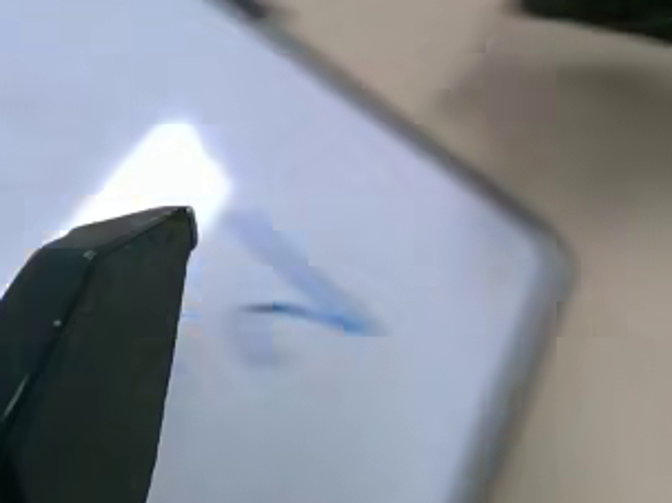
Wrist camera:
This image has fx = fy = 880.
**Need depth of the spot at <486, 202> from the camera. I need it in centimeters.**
The camera is 25.2 cm from the spot at <486, 202>.

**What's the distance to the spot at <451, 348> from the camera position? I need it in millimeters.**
It's 221 mm away.

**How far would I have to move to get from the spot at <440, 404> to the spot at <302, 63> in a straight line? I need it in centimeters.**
Close to 10.2 cm.

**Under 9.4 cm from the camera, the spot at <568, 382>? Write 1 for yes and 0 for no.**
0

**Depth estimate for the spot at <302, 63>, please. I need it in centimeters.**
Somewhere near 24.6 cm.

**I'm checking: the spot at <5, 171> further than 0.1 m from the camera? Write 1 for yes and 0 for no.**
1

